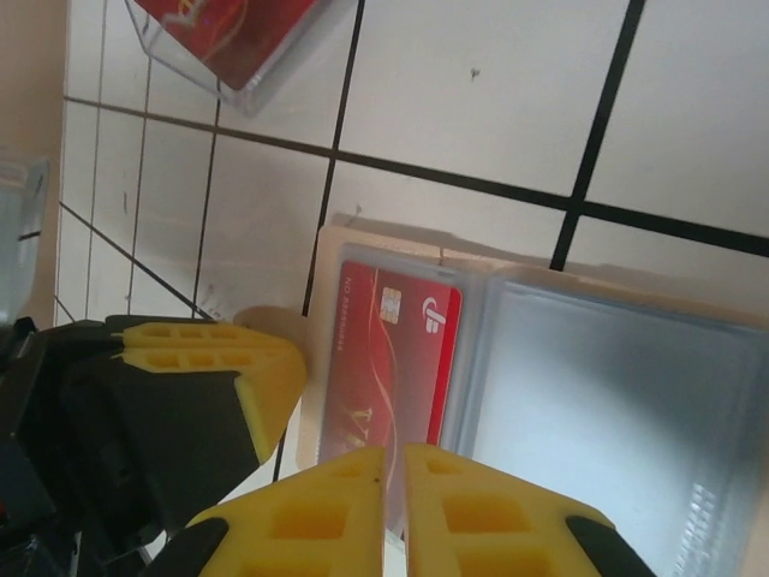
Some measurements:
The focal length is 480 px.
Distance from the end of the fingers to the red credit card located at (397, 325), please. Answer: 6.7cm
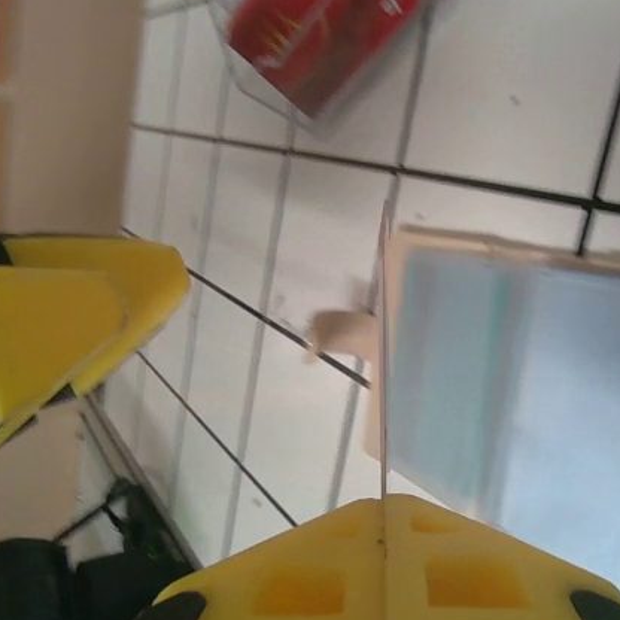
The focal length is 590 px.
Distance from the end of the fingers to the red credit card, please. Answer: 23.4cm
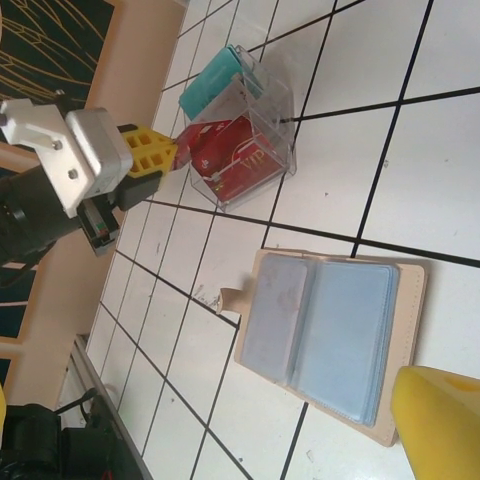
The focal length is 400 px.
Distance from the end of the fingers to the tan folding card holder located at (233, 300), please. Answer: 27.6cm
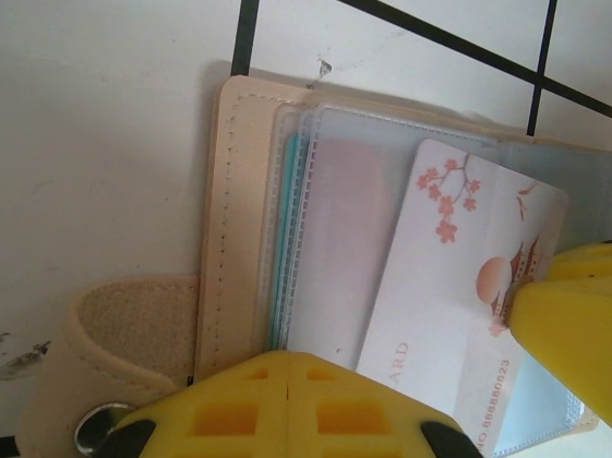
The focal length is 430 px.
Distance from the end of the fingers to the card located at (478, 224), please. Answer: 6.2cm
